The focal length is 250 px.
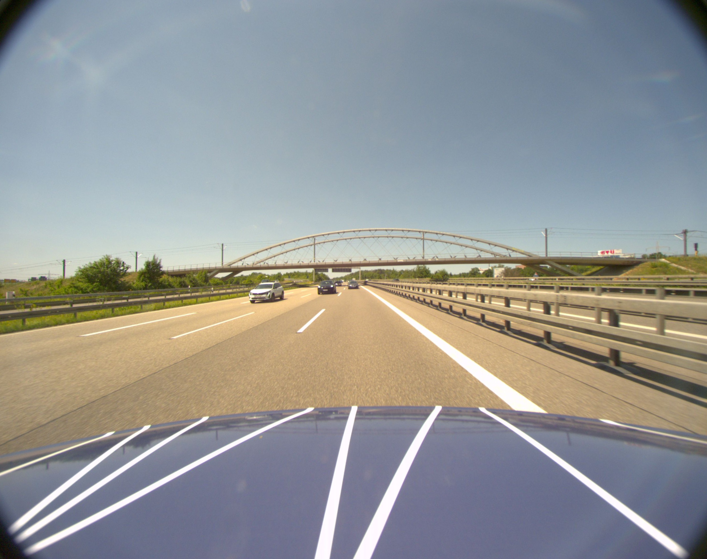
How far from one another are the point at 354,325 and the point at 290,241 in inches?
2395

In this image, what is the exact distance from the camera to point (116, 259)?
116 ft

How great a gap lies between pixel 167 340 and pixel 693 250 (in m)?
95.6

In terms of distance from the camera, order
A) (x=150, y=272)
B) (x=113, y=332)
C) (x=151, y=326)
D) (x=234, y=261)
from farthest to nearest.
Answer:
(x=234, y=261) > (x=150, y=272) > (x=151, y=326) > (x=113, y=332)

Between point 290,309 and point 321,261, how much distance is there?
51.1 metres

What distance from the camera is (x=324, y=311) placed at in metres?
13.3

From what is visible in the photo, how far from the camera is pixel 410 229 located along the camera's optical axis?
6080 centimetres

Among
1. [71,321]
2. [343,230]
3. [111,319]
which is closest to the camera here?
[71,321]

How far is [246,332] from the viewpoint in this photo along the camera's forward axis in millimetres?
8470

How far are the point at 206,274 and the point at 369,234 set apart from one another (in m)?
43.3

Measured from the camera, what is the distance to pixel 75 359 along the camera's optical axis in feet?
19.7

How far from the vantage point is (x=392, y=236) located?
7161 centimetres

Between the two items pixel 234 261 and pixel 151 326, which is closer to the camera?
pixel 151 326

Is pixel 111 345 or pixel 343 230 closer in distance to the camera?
pixel 111 345

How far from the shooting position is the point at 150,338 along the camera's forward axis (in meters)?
8.13

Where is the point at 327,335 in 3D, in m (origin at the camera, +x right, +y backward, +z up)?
(-0.82, -7.56, -1.61)

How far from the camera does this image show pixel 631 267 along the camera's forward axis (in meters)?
56.3

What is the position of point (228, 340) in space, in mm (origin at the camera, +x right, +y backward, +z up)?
(-3742, -7383, -1738)

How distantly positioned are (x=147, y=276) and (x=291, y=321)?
43702 millimetres

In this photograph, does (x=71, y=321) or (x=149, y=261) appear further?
(x=149, y=261)

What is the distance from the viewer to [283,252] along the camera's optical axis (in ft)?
253

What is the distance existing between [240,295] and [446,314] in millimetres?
28006

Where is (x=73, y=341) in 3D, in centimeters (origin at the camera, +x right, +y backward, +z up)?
(-936, -825, -197)
